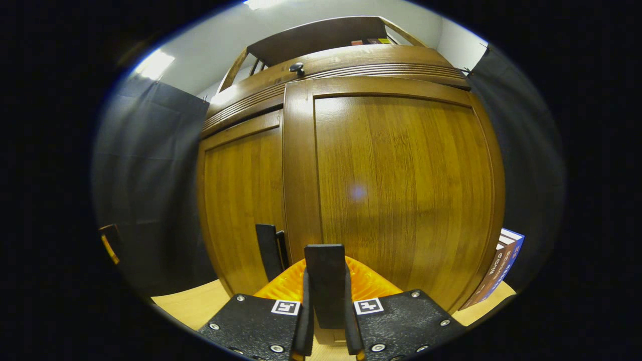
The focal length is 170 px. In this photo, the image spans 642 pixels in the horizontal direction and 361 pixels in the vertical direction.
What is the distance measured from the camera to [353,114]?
0.161 m

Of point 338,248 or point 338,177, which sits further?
point 338,177

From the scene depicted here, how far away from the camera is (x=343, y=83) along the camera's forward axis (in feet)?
0.523

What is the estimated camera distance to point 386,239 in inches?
6.09

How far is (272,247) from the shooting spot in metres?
0.152

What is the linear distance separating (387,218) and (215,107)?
1.371 feet

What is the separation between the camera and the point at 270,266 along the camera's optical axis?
153 mm

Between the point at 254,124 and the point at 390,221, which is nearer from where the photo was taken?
the point at 390,221

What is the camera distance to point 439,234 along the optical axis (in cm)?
14.3

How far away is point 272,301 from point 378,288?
0.069 m

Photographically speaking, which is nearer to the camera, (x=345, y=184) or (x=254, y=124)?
(x=345, y=184)

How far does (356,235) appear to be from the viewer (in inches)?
6.29

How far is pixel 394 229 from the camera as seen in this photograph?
15.4 centimetres

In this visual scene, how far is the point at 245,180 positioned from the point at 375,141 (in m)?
0.202

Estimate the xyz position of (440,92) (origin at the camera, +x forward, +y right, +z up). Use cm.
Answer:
(13.7, 15.9, 14.1)

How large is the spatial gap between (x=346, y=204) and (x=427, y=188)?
9.1cm

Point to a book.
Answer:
(493, 267)

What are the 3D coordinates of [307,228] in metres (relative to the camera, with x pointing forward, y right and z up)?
(0.162, -0.015, -0.052)
